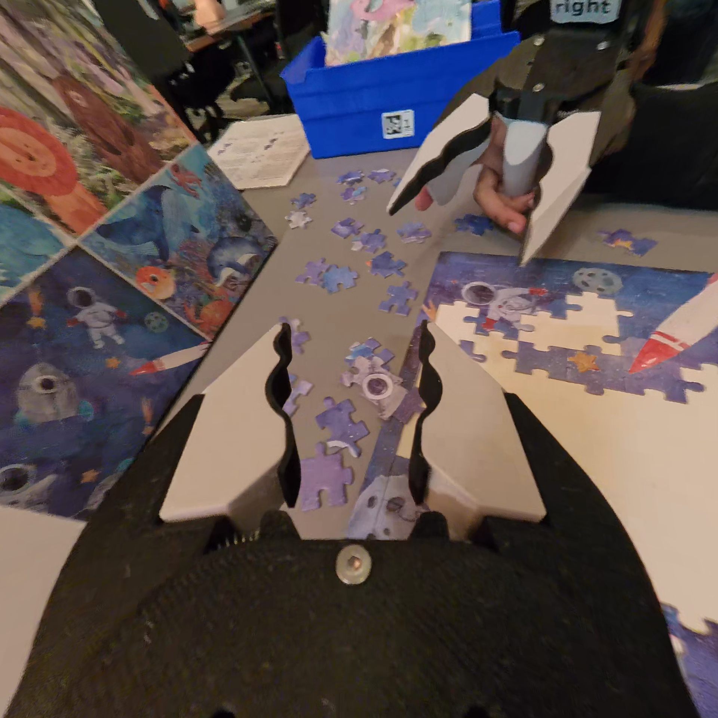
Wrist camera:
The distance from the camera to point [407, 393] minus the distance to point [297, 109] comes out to -201 mm.
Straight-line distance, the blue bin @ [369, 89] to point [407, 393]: 405 mm.
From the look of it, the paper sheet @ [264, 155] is 509 mm from the camera.
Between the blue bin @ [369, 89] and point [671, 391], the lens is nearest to point [671, 391].
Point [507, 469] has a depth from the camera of 70 mm.
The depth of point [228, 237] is 298 mm.
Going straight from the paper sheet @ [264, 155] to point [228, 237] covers 309 mm.
